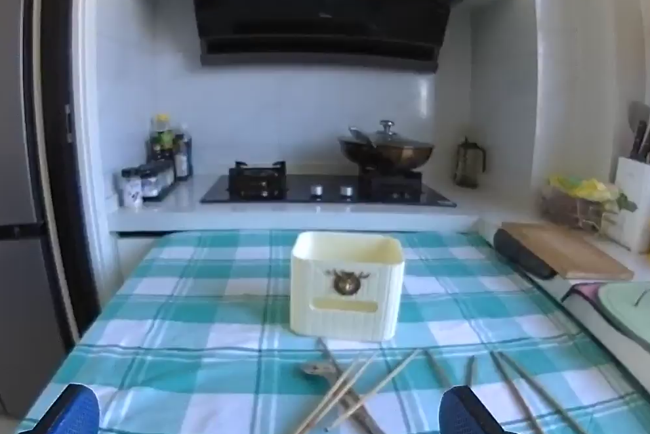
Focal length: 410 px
After turning the image a quarter turn clockwise, would the pale bamboo chopstick at <400, 367> sit above or below the wooden chopstick at <534, 385>?
Above

If a sideways scanning beam hits the pale bamboo chopstick at <400, 367> after the wooden chopstick at <534, 385>, is it travelling toward the right or left?
Left

